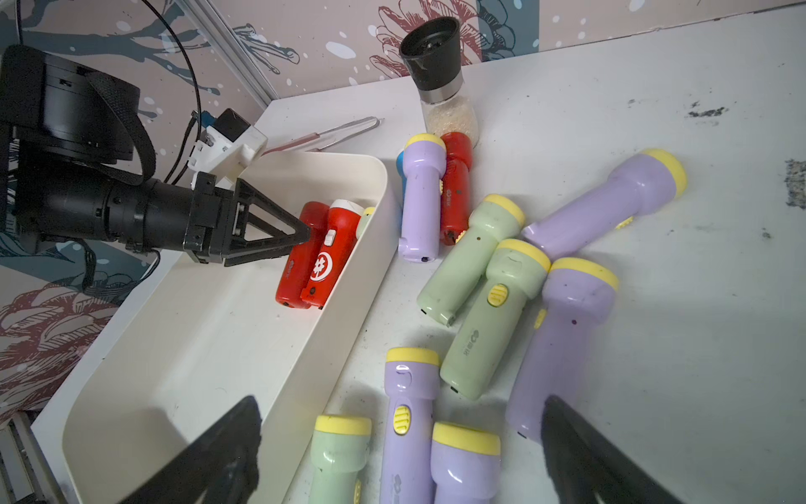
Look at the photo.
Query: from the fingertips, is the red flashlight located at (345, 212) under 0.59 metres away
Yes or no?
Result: yes
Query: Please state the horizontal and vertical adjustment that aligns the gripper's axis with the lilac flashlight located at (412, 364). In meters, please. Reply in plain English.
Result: You'd move 0.008 metres right and 0.081 metres down.
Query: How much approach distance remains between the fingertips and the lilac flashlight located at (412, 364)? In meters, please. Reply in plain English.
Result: Roughly 0.093 metres ahead of the tips.
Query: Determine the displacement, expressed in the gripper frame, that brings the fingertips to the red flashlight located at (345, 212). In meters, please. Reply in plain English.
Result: You'd move 0.066 metres left, 0.022 metres down and 0.244 metres forward.
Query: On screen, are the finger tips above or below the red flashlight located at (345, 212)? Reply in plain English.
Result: The finger tips appear below the red flashlight located at (345, 212) in the photo.
